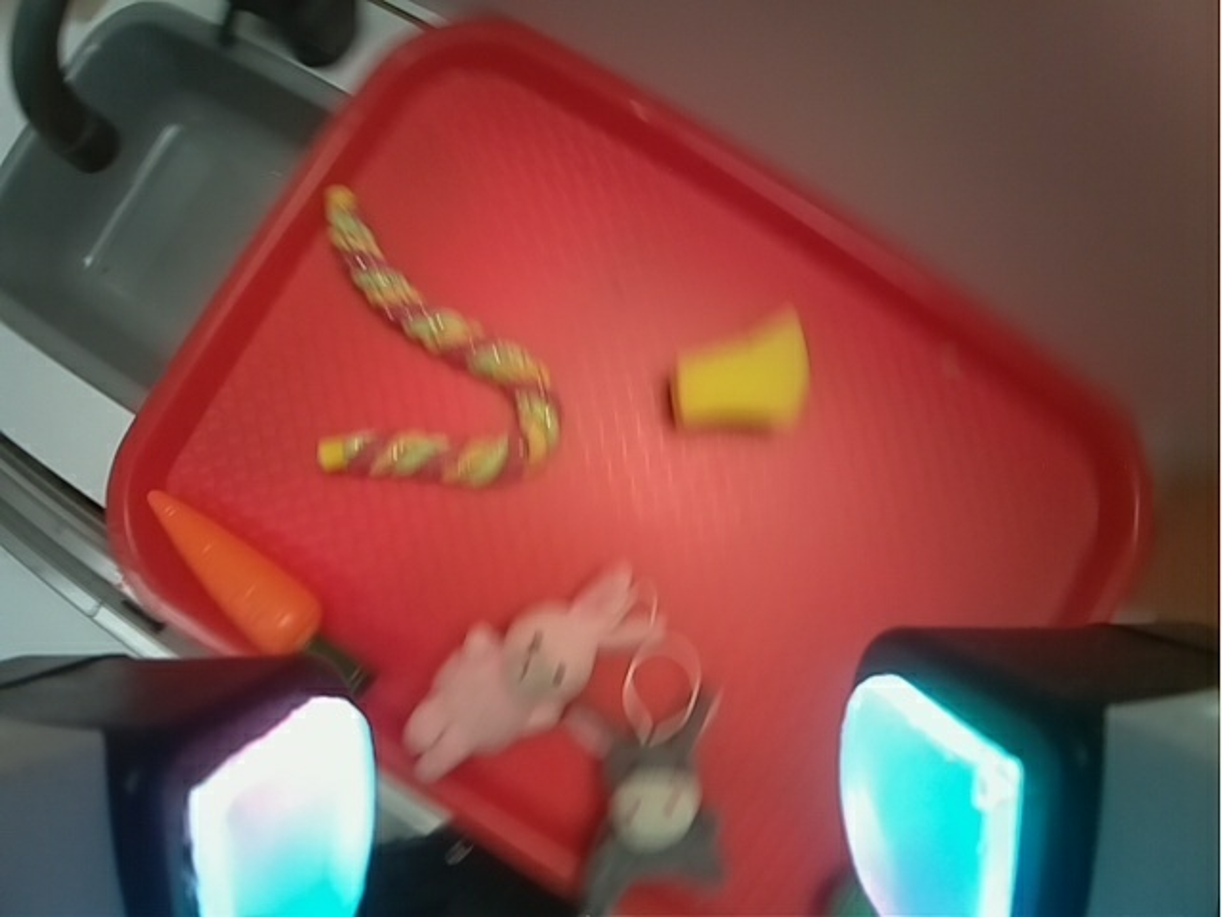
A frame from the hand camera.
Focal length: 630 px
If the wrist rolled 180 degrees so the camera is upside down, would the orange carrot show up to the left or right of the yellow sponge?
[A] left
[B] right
[B]
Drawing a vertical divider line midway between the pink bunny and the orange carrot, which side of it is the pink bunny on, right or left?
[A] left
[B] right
[B]
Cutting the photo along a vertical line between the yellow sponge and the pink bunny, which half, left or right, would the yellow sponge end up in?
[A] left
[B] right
[B]
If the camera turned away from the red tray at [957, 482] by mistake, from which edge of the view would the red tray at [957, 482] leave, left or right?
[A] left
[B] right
[B]
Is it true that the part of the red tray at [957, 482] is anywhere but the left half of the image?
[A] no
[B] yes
[B]
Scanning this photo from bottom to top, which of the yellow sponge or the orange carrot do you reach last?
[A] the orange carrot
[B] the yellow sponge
[B]
